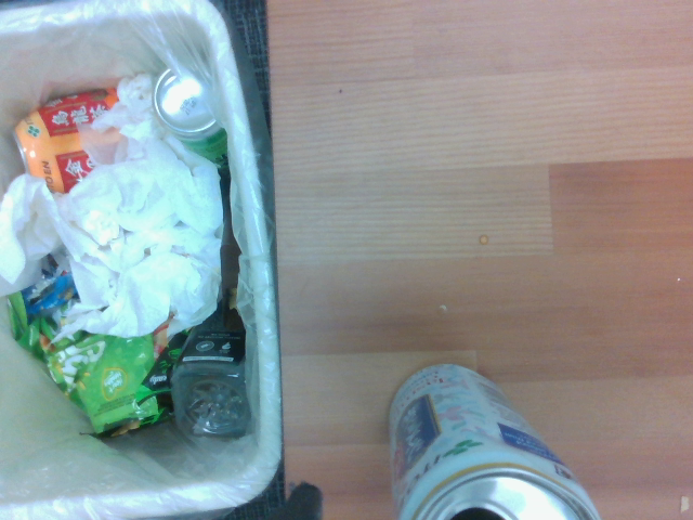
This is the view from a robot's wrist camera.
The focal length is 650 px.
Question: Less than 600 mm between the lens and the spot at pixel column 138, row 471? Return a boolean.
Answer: true

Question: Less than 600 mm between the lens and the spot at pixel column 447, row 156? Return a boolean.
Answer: true

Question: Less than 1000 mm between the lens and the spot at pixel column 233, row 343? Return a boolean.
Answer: true

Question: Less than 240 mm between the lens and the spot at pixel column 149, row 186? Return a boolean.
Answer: false

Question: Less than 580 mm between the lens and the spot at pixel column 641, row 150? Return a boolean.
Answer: true

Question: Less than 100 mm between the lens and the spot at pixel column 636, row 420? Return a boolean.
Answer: false

